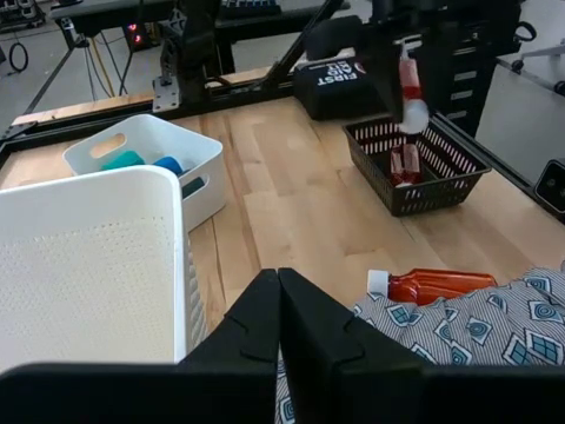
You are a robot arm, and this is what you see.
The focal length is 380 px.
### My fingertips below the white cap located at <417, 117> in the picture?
Yes.

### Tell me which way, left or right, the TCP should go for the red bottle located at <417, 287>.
Easy: right.

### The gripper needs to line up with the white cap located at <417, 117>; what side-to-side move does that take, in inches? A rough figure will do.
6 inches to the right.

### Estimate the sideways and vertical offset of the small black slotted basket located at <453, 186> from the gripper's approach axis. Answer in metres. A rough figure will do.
You'd move 0.22 metres to the right and 0.06 metres down.

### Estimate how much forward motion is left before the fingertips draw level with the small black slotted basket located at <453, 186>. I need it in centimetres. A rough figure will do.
31 centimetres from the fingertips.

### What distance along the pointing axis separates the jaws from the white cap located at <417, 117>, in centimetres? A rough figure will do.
29 centimetres ahead.

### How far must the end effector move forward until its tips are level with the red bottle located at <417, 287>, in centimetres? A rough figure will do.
20 centimetres in the pointing direction.

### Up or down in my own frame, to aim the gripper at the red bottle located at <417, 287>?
To aim directly at the red bottle located at <417, 287>, the end effector must shift, in its own frame, down.

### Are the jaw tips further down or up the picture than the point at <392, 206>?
In the picture, the jaw tips appear further down.

